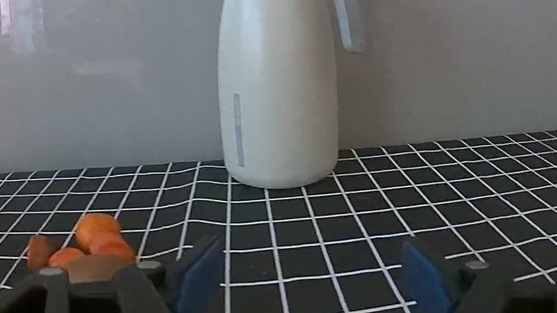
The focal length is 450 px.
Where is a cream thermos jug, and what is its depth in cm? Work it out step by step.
Pixel: (276, 37)
Endpoints: (218, 58), (335, 58)
Size in the image = 335 - 218 = 117 px
Physical size: about 11.8 cm
Distance from the camera = focal length * physical size / size in the image = 450 * 11.8 / 117 = 45.4 cm
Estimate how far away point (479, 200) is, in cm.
41.7
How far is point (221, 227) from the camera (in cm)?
38.0
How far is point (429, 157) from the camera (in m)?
0.532
